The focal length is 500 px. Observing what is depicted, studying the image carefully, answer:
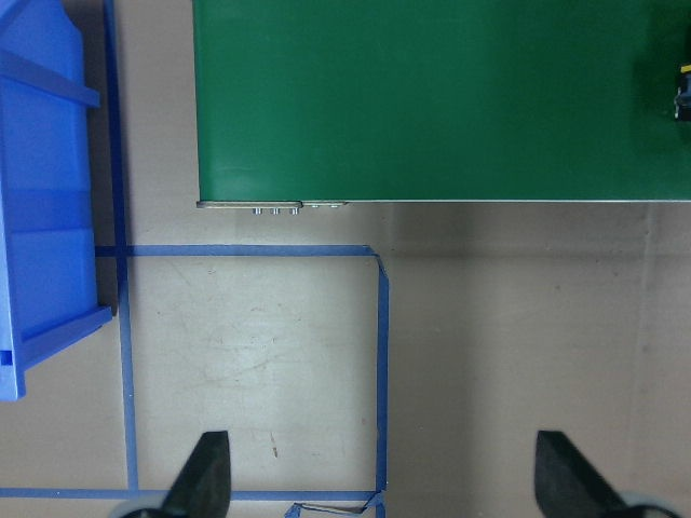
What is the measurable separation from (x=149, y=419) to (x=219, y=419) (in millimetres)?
67

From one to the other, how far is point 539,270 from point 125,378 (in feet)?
1.308

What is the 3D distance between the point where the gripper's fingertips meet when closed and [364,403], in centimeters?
32.5

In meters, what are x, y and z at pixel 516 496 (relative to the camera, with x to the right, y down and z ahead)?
(0.164, 0.230, 0.487)

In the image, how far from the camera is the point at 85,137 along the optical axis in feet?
1.428

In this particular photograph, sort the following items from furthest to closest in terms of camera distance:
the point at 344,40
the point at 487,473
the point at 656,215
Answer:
the point at 487,473, the point at 656,215, the point at 344,40

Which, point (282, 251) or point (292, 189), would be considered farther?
point (282, 251)

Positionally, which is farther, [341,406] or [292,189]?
[341,406]

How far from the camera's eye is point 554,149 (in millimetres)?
376

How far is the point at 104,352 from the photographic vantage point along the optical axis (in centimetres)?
47.0

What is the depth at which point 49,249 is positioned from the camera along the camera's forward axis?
382 millimetres

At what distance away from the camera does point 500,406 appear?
0.475 metres

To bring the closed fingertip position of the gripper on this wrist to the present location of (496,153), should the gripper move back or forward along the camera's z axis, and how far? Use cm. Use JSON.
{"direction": "forward", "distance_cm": 21.6}

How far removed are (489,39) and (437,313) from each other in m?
0.234

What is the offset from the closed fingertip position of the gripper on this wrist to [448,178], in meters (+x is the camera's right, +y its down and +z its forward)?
(0.063, -0.120, 0.218)

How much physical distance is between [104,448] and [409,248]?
35.0 centimetres

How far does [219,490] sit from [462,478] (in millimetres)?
408

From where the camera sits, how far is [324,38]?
36.8 centimetres

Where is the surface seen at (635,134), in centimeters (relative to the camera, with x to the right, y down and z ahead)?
(21.5, -9.5, 37.5)

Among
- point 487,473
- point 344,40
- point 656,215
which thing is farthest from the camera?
point 487,473

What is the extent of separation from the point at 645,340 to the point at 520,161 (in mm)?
228

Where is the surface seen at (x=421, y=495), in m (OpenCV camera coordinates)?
(0.071, 0.229, 0.487)

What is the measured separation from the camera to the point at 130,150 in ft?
1.464

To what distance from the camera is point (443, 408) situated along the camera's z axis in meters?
0.476

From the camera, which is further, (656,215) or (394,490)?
(394,490)

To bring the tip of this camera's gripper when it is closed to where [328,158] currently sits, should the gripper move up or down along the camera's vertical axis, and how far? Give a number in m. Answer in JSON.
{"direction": "up", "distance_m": 0.135}

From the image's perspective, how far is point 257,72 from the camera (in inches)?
14.60
